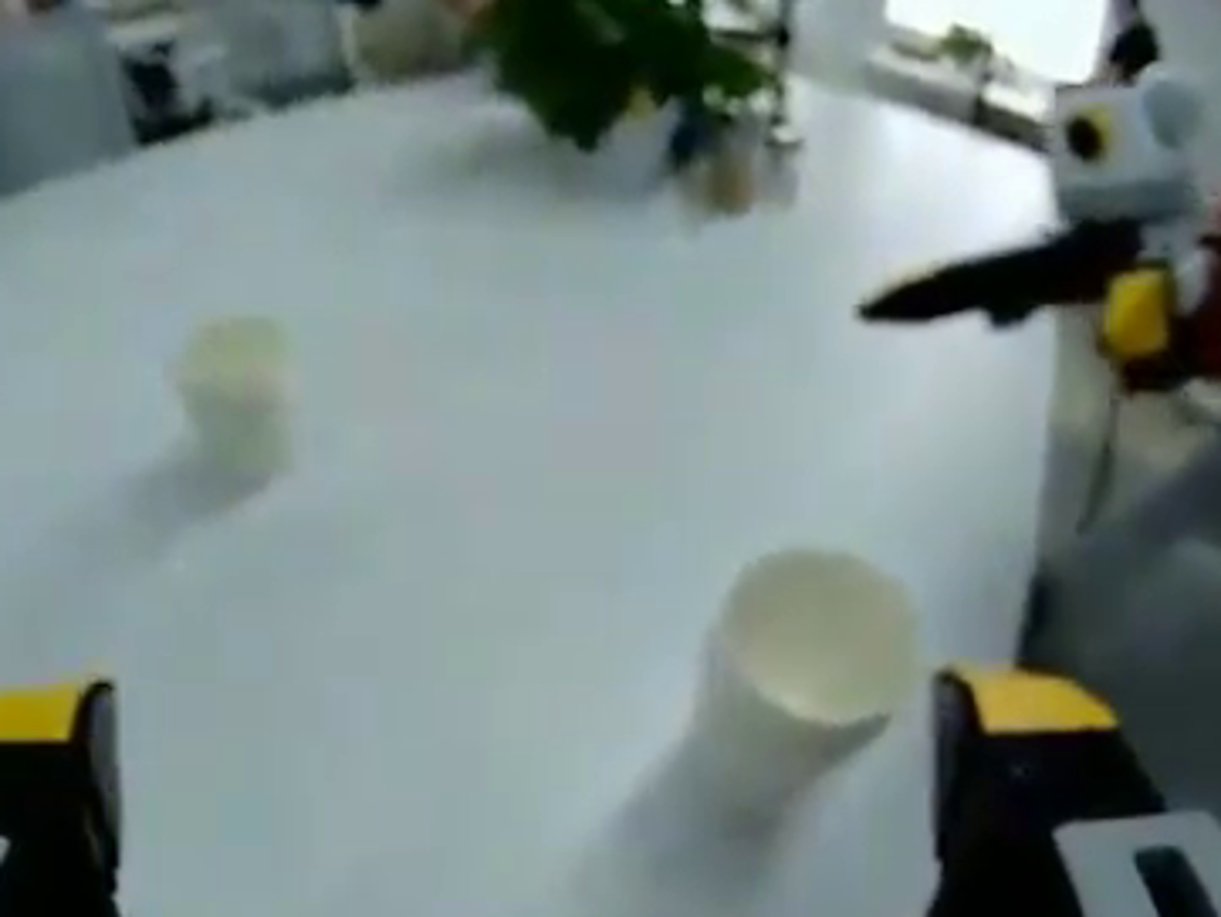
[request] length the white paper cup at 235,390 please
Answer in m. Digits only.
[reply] 0.091
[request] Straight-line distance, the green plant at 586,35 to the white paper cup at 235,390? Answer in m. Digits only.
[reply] 0.564
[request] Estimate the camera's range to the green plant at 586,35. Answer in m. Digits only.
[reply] 0.716
